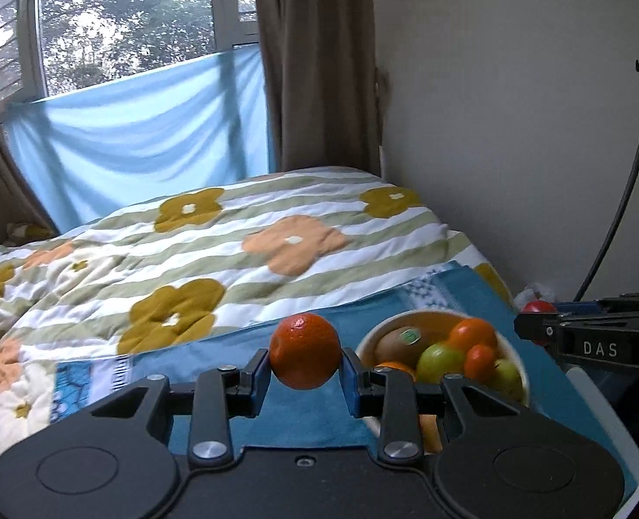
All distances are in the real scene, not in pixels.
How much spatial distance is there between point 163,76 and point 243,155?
570mm

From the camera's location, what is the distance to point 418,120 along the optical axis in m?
1.173

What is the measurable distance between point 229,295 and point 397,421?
716 mm

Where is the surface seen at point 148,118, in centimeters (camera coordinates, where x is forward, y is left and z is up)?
(123.7, 77.0, 66.4)

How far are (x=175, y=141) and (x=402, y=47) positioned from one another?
1086 millimetres

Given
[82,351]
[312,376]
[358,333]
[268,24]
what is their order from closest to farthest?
[312,376] → [358,333] → [82,351] → [268,24]

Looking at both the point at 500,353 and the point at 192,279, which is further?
the point at 192,279

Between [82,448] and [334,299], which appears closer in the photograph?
[82,448]

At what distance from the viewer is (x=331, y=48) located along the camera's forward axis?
1222 mm

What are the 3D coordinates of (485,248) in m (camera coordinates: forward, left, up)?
(1.027, -0.578, 0.046)

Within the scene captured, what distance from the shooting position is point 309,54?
118.6 centimetres

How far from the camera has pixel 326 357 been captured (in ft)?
0.433

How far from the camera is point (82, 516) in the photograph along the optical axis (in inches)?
1.15

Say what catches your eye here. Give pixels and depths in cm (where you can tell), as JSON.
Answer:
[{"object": "wall", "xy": [506, 133], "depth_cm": 80.3}, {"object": "kiwi", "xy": [398, 342], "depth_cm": 33.5}, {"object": "black cable", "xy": [616, 224]}, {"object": "blue cloth", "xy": [311, 411], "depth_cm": 31.2}, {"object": "green apple", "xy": [439, 364], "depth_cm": 29.4}, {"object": "small orange mandarin", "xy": [305, 350], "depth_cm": 13.1}]

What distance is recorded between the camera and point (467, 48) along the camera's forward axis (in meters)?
0.805

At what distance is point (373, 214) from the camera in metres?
1.031

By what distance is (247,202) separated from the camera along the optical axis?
1119 mm

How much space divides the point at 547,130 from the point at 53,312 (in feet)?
4.825
